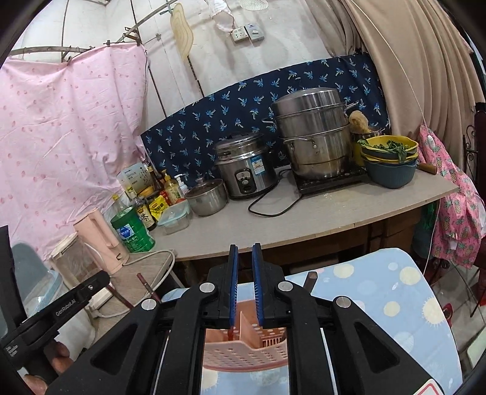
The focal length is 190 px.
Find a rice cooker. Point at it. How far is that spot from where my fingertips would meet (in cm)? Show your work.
Where the fingertips would meet: pixel (245, 256), depth ~ 12.9 cm
Rice cooker: pixel (243, 163), depth ~ 74.5 cm
Forward = object depth - fingertip depth = 74.5 - 12.9 = 61.6 cm
Right of the fingertips ~ -0.3 cm
Down from the fingertips ~ -19.8 cm
Total distance = sqrt(forward**2 + right**2 + down**2) = sqrt(61.6**2 + (-0.3)**2 + (-19.8)**2) = 64.7 cm
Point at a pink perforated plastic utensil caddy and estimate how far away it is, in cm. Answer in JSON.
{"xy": [258, 355], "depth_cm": 20.5}
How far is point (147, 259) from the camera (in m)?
0.581
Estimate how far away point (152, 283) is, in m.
0.455
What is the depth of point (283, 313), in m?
0.065
